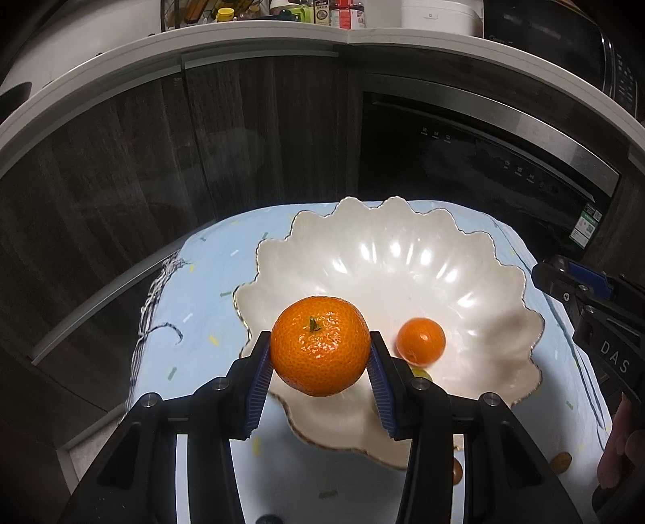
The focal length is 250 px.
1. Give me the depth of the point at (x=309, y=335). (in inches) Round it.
4 inches
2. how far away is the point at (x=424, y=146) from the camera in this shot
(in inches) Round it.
18 inches
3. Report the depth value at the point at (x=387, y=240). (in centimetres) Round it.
29 centimetres
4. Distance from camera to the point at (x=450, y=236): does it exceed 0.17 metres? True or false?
True
